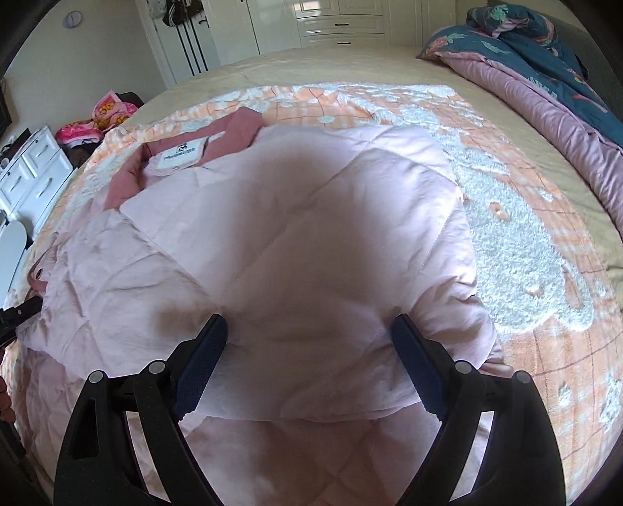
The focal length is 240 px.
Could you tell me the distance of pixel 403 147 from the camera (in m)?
0.147

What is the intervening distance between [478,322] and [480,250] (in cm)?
9.2

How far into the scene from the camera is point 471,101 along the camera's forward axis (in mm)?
356

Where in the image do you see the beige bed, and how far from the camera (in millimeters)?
(330, 62), 604 millimeters

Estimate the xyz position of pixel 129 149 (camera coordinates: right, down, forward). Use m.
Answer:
(-0.426, -0.252, 0.405)

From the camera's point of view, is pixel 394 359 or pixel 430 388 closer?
pixel 430 388

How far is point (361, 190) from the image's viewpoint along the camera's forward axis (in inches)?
4.94

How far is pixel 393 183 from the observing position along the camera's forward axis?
124mm

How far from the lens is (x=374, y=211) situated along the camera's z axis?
4.65 inches

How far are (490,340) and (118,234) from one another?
0.250 metres

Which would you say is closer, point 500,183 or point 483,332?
point 483,332

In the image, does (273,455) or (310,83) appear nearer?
(273,455)

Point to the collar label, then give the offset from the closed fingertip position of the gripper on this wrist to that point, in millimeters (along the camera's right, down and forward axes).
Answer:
[181, 153], offset (-168, -169, 130)

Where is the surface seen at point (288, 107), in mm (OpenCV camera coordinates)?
(-36, -246, 341)

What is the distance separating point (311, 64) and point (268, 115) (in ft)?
1.704

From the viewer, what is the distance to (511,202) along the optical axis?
0.575ft

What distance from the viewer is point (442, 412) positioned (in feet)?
0.177

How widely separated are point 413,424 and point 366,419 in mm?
22

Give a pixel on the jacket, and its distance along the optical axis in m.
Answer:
(296, 241), 0.118 m

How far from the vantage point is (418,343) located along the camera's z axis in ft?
0.260
